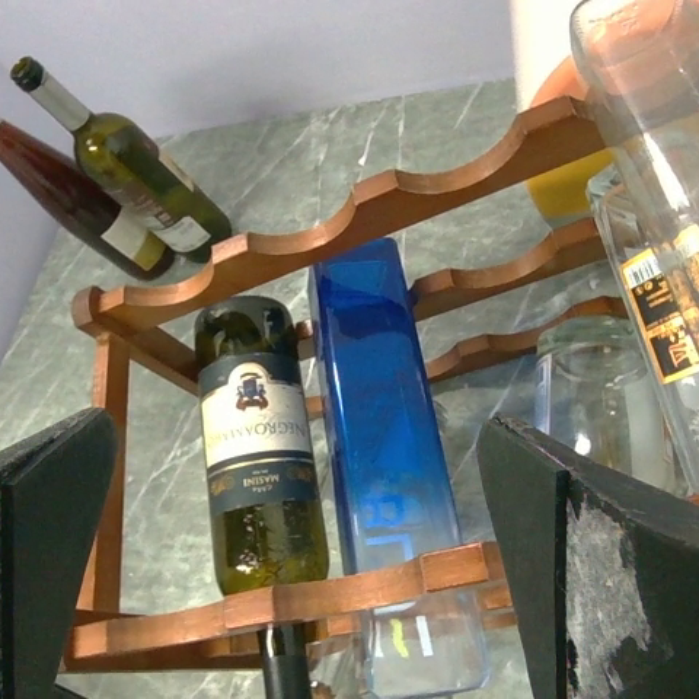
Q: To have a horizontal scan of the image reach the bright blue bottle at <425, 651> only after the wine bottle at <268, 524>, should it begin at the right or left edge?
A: Left.
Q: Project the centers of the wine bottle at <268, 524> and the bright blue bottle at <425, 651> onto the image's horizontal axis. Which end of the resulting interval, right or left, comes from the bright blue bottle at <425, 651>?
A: Right.
